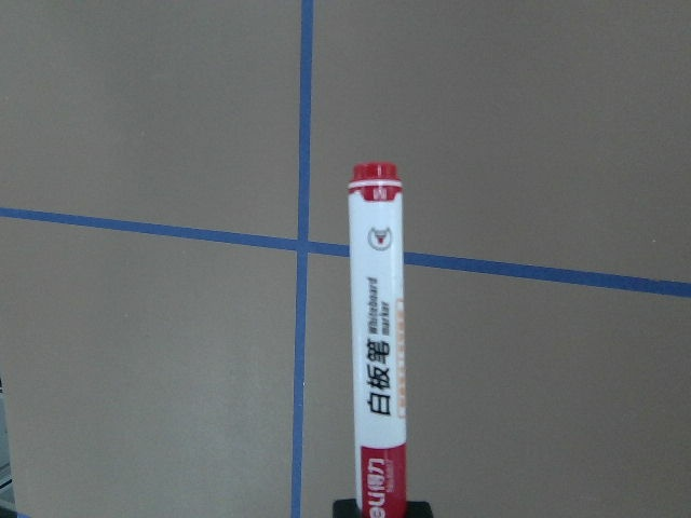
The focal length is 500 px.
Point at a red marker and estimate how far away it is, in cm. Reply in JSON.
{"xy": [375, 191], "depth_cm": 13.2}
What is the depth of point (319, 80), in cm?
40.1
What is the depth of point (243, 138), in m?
0.434
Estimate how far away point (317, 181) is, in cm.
41.8
